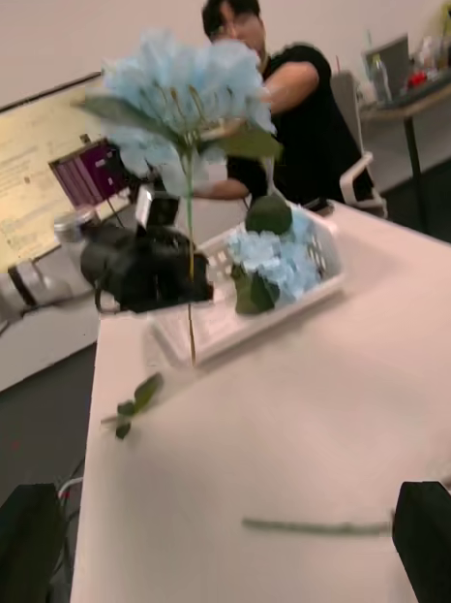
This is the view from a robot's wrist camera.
How far off is the surface at column 390, row 52 from whoever took this picture?
(a) 1.823 m
(b) 1.050 m
a
Measure how far the surface at column 285, row 100 and the surface at column 183, row 553 are from each other.
(a) 0.150 m
(b) 0.577 m
(c) 1.132 m
(d) 0.294 m
c
Please identify which of the surface at column 183, row 553 and the surface at column 96, row 59 is nearest the camera.
(a) the surface at column 96, row 59
(b) the surface at column 183, row 553
b
Which one is closer to the lens, the surface at column 285, row 100 or the surface at column 372, row 544, in this image?
(a) the surface at column 285, row 100
(b) the surface at column 372, row 544
b
Find the depth of the surface at column 171, row 198.
(a) 0.421 m
(b) 0.594 m
a
depth from camera for the surface at column 317, row 46
(a) 2.144 m
(b) 1.101 m
a
